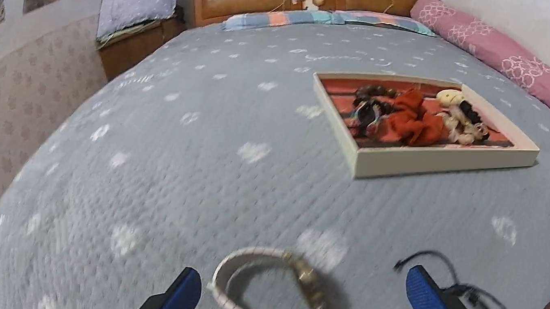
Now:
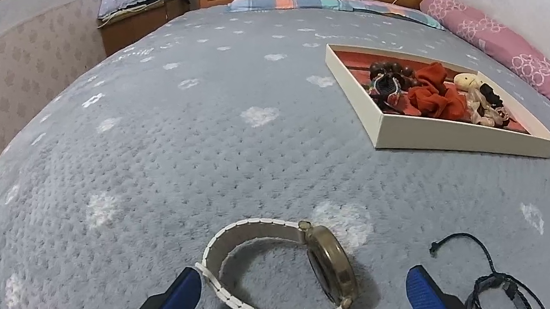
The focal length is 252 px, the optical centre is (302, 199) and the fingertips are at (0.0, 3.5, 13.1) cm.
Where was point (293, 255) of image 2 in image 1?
[283, 274]
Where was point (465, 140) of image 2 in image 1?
[440, 162]
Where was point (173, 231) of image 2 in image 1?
[187, 257]
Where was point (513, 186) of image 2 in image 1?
[487, 201]
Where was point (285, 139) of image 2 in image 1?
[276, 174]
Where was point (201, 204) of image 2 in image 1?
[208, 235]
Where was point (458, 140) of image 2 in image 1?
[432, 163]
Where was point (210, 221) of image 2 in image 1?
[217, 249]
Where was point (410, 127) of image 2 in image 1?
[385, 158]
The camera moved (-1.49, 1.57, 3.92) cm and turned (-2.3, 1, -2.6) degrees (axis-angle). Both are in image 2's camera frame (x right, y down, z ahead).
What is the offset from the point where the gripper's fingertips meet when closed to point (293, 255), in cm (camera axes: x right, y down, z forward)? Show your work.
Same point in image 1: (283, 274)
Lens distortion: too large to triangulate
Depth ≈ 14.4 cm
Right of the camera = (x − centre x) × depth / focal length = (293 − 302) × 14.4 / 252 = -0.5 cm
Down from the camera = (y − centre y) × depth / focal length = (255 − 199) × 14.4 / 252 = 3.2 cm
From the fingertips = (right, down, depth) − fingertips = (-0.5, 3.2, 14.4) − (0.0, 3.5, 13.1) = (-0.5, -0.3, 1.3) cm
Between the fingers? maybe
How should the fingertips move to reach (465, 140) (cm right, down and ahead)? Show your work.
Same point in image 1: (440, 162)
Lens distortion: too large to triangulate
Depth ≈ 20.9 cm
Right of the camera ≈ 16.4 cm
Down from the camera ≈ -5.9 cm
From the fingertips = (right, down, depth) − fingertips = (16.4, -5.9, 20.9) − (0.0, 3.5, 13.1) = (16.4, -9.4, 7.8) cm
Between the fingers? no
